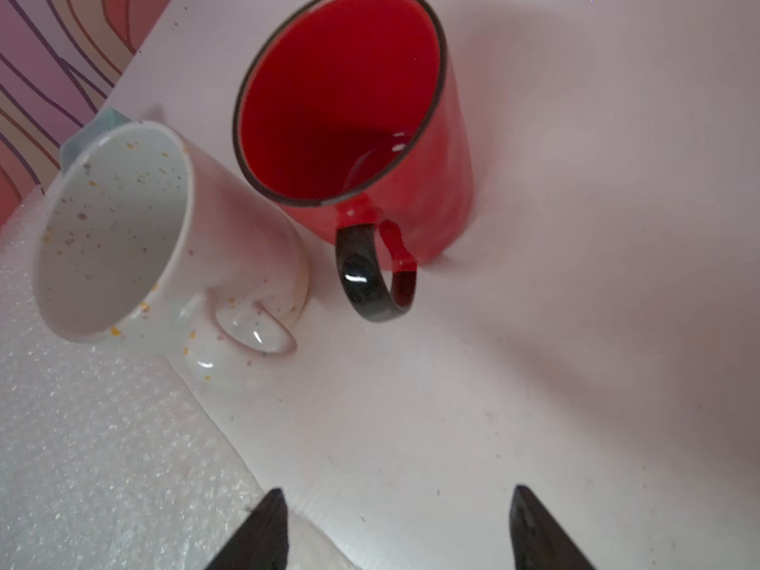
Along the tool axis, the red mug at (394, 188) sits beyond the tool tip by 6.6 cm.
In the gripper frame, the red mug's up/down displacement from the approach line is 6.2 cm up.
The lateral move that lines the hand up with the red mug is 0.5 cm left.
